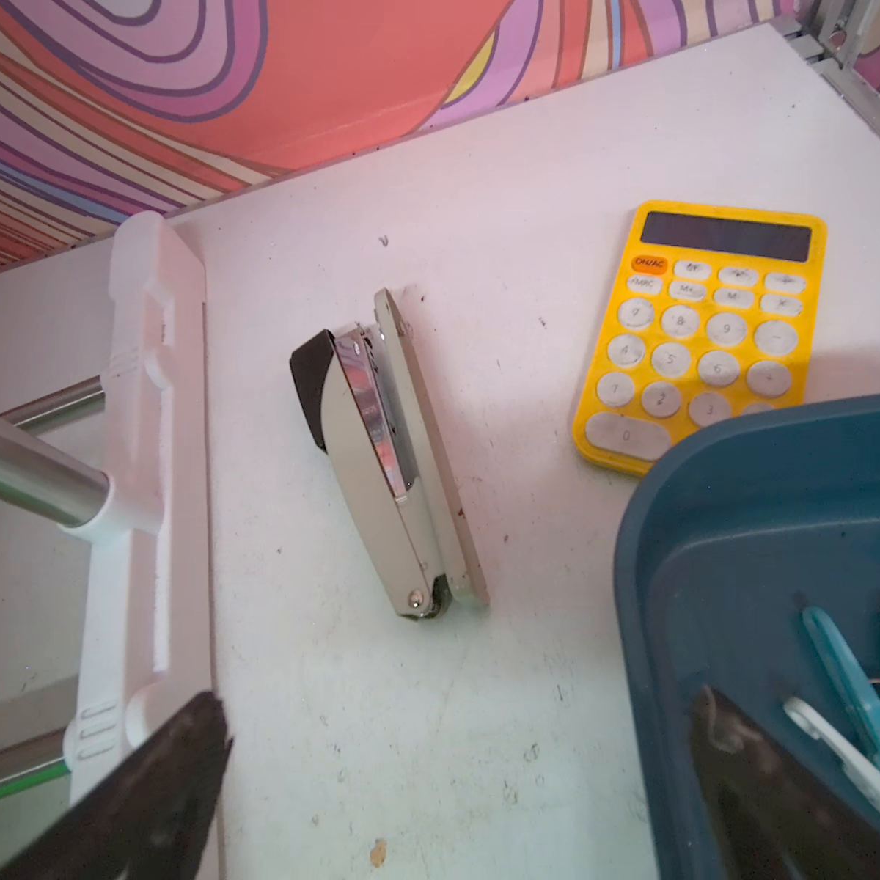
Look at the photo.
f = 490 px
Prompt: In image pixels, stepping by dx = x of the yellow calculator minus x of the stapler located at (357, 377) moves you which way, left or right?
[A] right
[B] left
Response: [A] right

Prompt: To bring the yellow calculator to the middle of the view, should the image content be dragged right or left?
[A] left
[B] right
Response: [A] left

